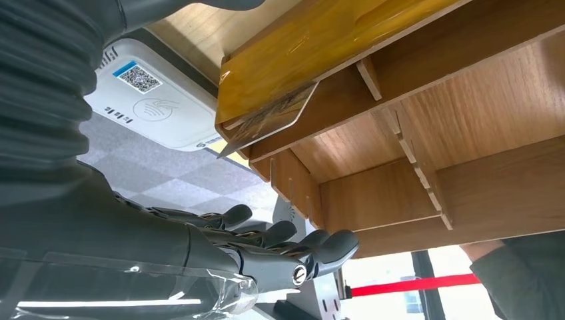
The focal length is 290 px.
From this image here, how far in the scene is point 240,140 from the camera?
0.154m

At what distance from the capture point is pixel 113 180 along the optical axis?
8.242 ft

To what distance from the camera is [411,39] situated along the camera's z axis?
6.30 inches
